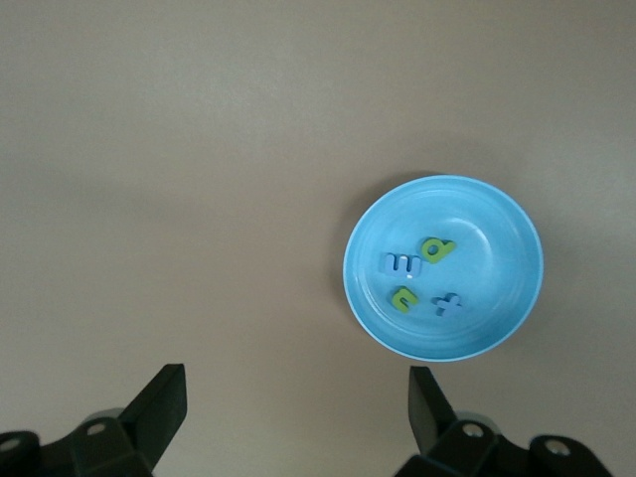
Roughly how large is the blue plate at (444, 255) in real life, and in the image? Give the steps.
Real size ≈ 19.9 cm
Edge pixels: (344, 268), (543, 268)
Size in the image = 543 - 344 = 199 px
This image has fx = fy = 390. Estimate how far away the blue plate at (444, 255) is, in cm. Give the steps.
Distance = focal length × real size / size in the image = 390 × 19.9 / 199 = 39.0 cm
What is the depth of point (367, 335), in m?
0.449
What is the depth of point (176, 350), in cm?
47.8
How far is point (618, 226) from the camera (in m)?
0.394
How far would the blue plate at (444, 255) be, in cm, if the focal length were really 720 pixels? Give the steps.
Distance = focal length × real size / size in the image = 720 × 19.9 / 199 = 72.0 cm
